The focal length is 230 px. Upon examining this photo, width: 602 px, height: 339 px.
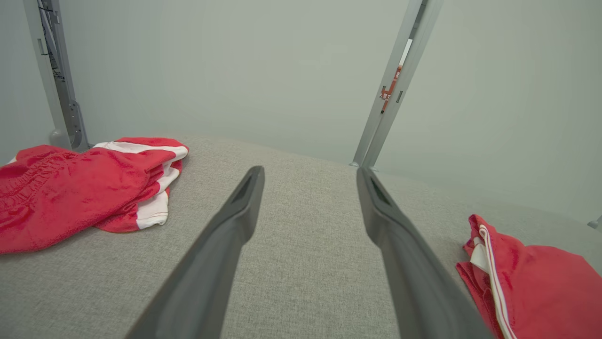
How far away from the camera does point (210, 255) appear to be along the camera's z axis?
64 mm

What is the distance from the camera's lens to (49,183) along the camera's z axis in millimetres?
226

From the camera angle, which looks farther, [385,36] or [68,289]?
[385,36]

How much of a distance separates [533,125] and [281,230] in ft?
2.865

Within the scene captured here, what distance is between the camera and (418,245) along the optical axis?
6.9cm

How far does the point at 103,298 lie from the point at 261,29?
0.649 meters

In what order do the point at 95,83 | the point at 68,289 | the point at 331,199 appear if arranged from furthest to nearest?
the point at 95,83 > the point at 331,199 > the point at 68,289

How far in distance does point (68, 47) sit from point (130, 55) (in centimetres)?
20.9

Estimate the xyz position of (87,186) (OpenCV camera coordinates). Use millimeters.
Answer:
(-219, 25, 229)

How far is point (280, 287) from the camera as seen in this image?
0.693ft

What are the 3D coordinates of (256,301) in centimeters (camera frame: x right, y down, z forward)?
(-3.8, 12.0, 19.8)

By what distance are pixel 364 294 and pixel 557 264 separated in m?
0.247

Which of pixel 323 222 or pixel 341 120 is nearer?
pixel 323 222

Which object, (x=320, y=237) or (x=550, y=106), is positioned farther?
(x=550, y=106)

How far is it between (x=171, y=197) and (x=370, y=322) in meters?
0.256

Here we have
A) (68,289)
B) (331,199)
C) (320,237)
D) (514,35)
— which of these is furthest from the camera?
(514,35)

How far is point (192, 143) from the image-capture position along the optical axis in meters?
0.419

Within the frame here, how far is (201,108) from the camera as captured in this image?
0.736m

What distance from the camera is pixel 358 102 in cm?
69.3

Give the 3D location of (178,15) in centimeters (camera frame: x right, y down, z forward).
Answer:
(-33.7, -40.3, 61.7)

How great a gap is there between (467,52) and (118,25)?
98.0 centimetres

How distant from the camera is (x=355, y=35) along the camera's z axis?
61.2cm

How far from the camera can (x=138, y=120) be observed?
2.527 ft
